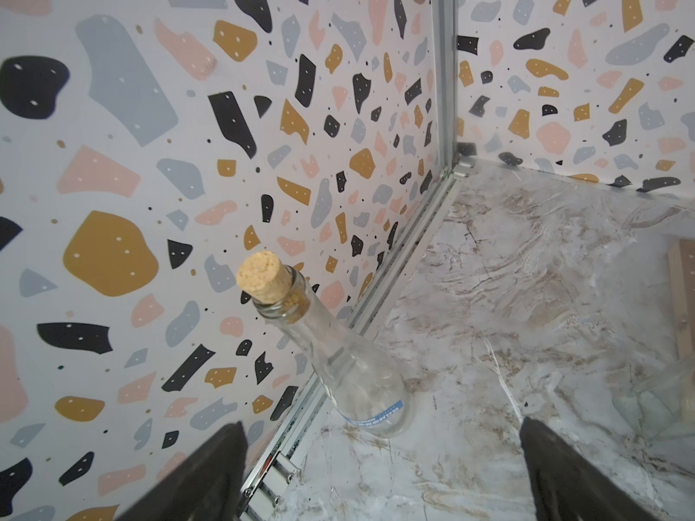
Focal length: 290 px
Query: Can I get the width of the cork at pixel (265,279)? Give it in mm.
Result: Roughly 24 millimeters
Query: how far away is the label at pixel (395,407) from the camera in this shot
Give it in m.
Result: Roughly 0.280 meters
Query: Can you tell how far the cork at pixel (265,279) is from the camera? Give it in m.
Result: Roughly 0.132 meters
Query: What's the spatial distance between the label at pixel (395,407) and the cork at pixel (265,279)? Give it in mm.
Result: Roughly 200 millimeters
